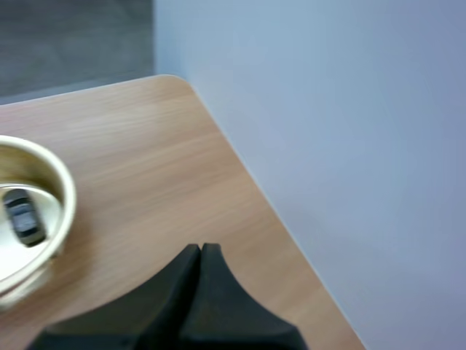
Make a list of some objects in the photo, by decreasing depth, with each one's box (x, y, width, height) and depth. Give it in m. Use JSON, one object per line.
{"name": "cream bowl", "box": [0, 136, 76, 175], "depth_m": 0.324}
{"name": "black toy car", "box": [3, 189, 43, 58], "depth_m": 0.304}

